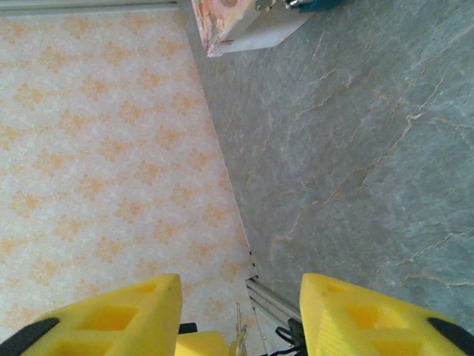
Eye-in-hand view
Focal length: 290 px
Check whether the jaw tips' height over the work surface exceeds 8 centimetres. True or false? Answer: True
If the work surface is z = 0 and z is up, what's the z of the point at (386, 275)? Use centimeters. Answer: ~0.0 centimetres
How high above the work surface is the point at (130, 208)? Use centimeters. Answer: ~21.0 centimetres
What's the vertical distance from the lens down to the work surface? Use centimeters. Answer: ~20.3 centimetres
